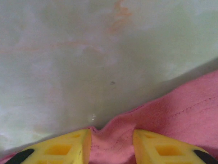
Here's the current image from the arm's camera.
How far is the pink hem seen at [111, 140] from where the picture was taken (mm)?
94 millimetres
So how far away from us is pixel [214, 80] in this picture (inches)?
2.8 inches
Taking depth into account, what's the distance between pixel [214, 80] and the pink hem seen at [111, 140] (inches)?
2.7 inches
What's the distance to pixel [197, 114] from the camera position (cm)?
8.1 centimetres
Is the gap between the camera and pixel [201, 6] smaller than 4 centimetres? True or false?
false
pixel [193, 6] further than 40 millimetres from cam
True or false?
true
